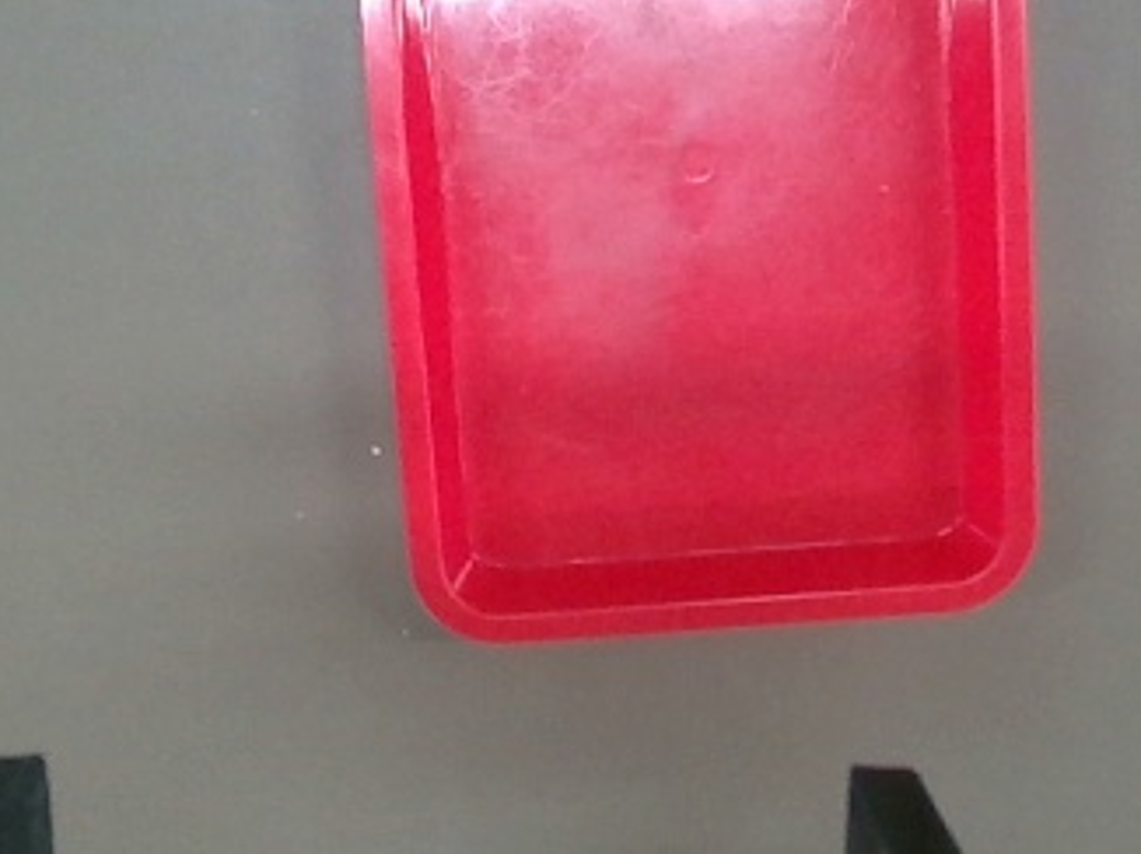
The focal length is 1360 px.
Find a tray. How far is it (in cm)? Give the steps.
Pixel: (694, 68)
Edges: (382, 244), (1028, 198)
Apparent span = √((1028 − 382)² + (244 − 198)²) = 648 px
Real span ≈ 26.4 cm
Distance = focal length × real span ÷ apparent span = 1360 × 26.4 ÷ 648 = 55.4 cm
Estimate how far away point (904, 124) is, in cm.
57.2
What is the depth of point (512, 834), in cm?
61.7
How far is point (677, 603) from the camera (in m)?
0.576
